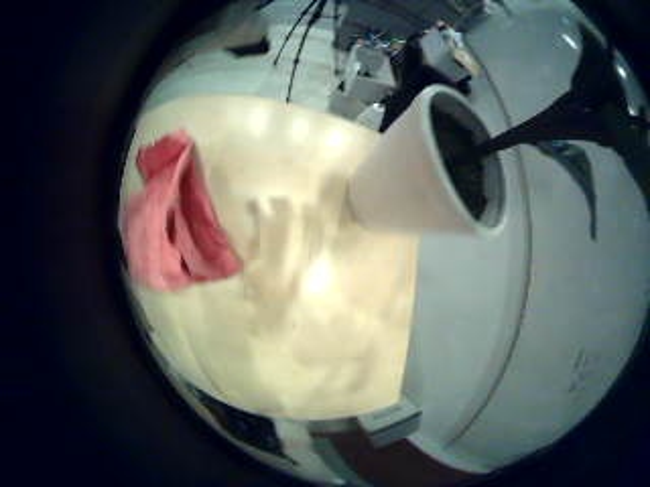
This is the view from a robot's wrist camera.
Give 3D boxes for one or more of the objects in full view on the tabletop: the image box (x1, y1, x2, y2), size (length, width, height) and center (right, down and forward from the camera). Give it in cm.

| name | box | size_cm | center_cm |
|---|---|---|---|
| white plant pot | [349, 85, 490, 235] | [18.1, 11.0, 21.1] | [10.5, -10.7, 17.9] |

